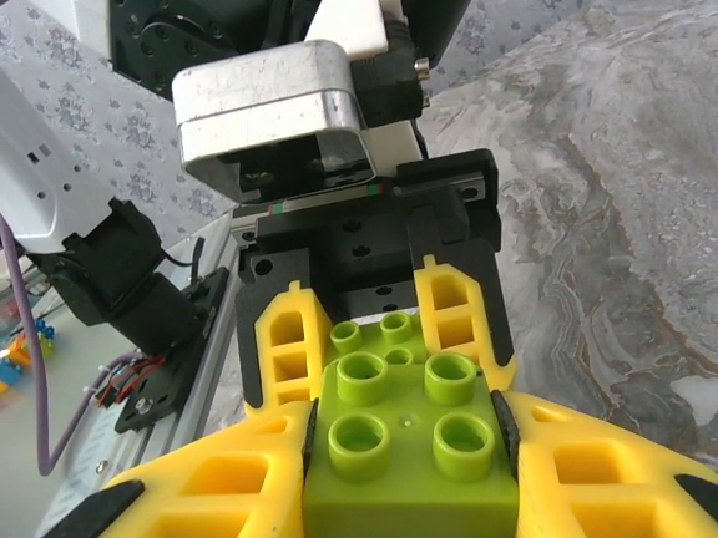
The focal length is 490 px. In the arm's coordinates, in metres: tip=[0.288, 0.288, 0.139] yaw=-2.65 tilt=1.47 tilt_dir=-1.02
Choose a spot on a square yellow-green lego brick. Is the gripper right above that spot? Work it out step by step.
Square yellow-green lego brick: pixel (411, 445)
Spot straight below the gripper: (406, 423)
Gap right in the picture ≈ 0.006 m
Gap up in the picture ≈ -0.012 m
Picture right, in the arm's axes = (cos(yaw), sin(yaw)) = (cos(-2.65), sin(-2.65)) = (-0.882, -0.472)
Picture up, in the arm's axes = (-sin(yaw), cos(yaw)) = (0.472, -0.882)
Move = gap right × picture right + gap up × picture up = 0.006 × (-0.882, -0.472) + (-0.012) × (0.472, -0.882) = (-0.011, 0.008) m
Target = tip + move = (0.288, 0.288) + (-0.011, 0.008) = (0.277, 0.296) m
Length of the move = √((-0.011)² + 0.008²) = 0.014 m
Lined up (within 0.02 m)? 0.014 < 0.02, so yes
